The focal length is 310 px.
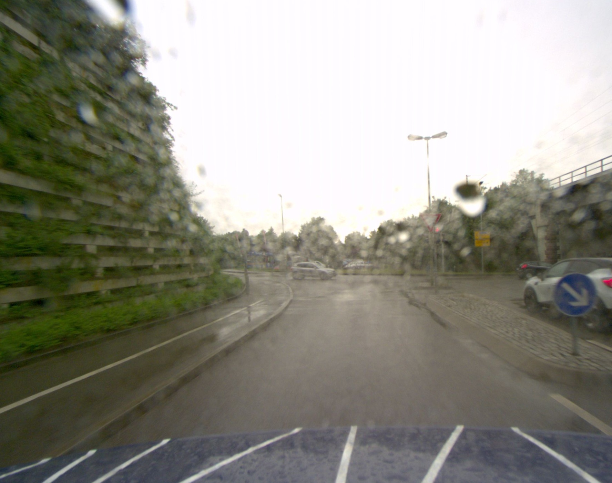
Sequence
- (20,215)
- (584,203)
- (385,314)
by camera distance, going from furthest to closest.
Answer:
(584,203) > (385,314) > (20,215)

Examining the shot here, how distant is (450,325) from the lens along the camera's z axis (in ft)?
23.8

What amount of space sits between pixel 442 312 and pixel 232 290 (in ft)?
32.8

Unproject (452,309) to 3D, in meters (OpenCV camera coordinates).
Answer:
(4.60, 2.11, 8.97)

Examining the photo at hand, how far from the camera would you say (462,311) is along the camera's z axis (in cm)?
856

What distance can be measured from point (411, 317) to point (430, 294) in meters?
6.36

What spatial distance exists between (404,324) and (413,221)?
1734 inches

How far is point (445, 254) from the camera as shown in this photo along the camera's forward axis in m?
36.4

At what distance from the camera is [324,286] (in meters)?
20.2

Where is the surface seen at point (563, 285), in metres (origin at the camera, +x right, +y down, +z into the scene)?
(6.23, 1.03, 6.60)

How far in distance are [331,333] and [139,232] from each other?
734 centimetres

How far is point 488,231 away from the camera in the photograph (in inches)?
1394

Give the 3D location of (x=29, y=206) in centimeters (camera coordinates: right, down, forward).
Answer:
(-568, -68, 776)

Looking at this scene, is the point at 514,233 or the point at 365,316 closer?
the point at 365,316

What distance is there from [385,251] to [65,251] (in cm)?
5245

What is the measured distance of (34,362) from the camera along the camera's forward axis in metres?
5.80

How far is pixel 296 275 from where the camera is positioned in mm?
28140

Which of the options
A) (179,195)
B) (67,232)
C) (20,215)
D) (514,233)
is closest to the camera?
(20,215)

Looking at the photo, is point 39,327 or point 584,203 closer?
point 39,327

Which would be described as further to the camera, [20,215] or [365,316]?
[365,316]

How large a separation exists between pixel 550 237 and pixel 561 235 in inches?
41.7

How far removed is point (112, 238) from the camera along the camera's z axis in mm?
9802

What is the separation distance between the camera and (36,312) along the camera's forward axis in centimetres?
747
